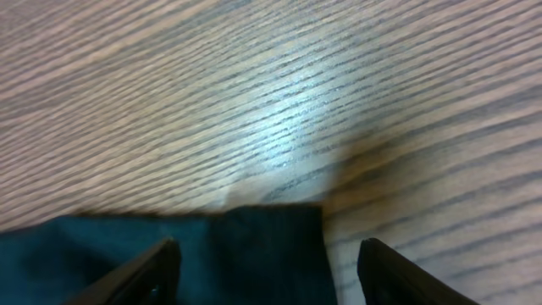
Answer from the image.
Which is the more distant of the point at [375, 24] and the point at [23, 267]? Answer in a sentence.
It's the point at [23, 267].
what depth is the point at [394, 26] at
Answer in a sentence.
Its depth is about 115 millimetres.
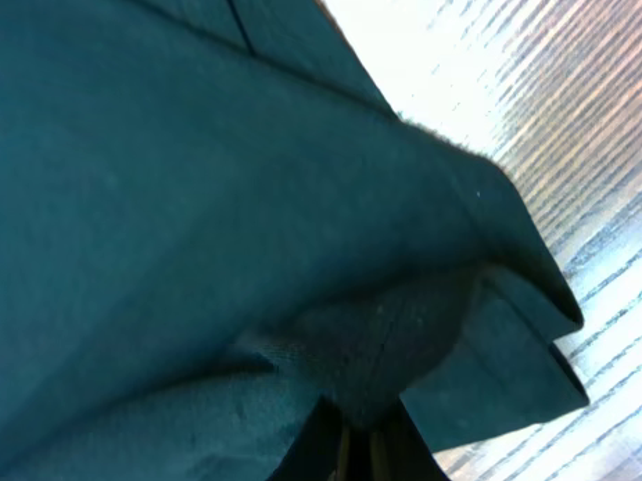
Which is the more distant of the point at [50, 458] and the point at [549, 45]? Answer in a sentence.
It's the point at [50, 458].
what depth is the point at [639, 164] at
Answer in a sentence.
Its depth is about 135 millimetres.
